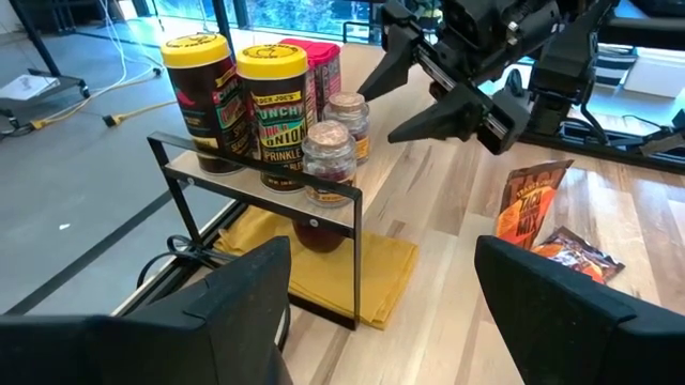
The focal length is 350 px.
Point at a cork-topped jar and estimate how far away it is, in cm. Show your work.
Pixel: (346, 108)
Endpoints: (334, 94), (369, 142)
Size in the image = sqrt((369 - 334)**2 + (142 - 94)**2) = 59 px
Real size ~ 5.0 cm
Depth = focal length * real size / size in the image = 350 * 5.0 / 59 = 29.7 cm
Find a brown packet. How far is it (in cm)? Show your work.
Pixel: (533, 182)
Endpoints: (506, 185), (549, 205)
Size in the image = sqrt((549 - 506)**2 + (205 - 185)**2) = 47 px
Real size ~ 5.2 cm
Depth = focal length * real size / size in the image = 350 * 5.2 / 47 = 38.7 cm
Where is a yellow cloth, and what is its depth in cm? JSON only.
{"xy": [322, 276], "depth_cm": 39.6}
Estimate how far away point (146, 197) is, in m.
1.73
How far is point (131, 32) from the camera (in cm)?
352.6
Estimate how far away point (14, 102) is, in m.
2.27
